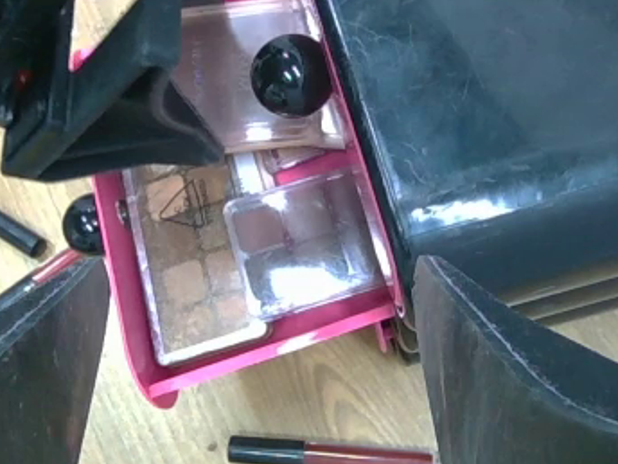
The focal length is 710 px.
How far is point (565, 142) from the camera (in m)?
0.20
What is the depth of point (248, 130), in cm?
30.0
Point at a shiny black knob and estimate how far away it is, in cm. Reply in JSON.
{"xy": [291, 87], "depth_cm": 25.0}
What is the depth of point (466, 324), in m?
0.10
